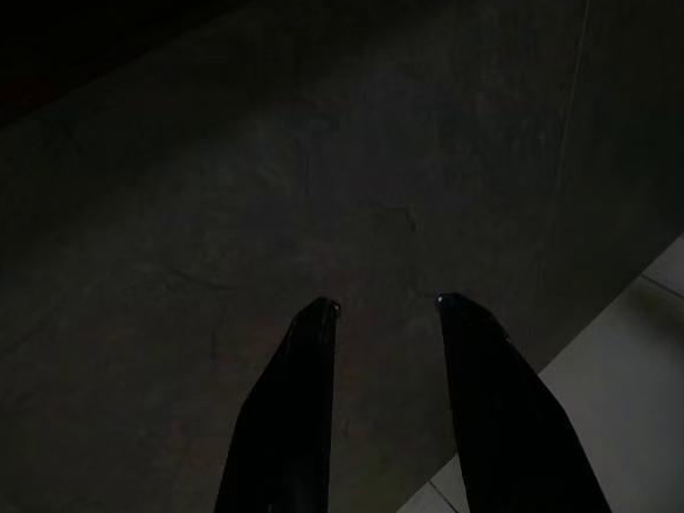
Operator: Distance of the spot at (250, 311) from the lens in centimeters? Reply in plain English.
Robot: The spot at (250, 311) sits about 26.1 cm away.
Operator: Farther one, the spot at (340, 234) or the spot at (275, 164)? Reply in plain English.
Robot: The spot at (340, 234) is further away.
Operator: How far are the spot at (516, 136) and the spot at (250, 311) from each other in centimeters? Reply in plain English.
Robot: Roughly 21.6 cm.
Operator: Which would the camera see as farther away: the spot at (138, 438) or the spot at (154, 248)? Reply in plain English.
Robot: That would be the spot at (138, 438).
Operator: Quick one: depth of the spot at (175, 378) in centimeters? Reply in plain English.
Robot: Somewhere near 25.5 cm.
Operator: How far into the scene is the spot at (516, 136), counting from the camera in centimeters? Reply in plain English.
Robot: I'd estimate 32.6 cm.
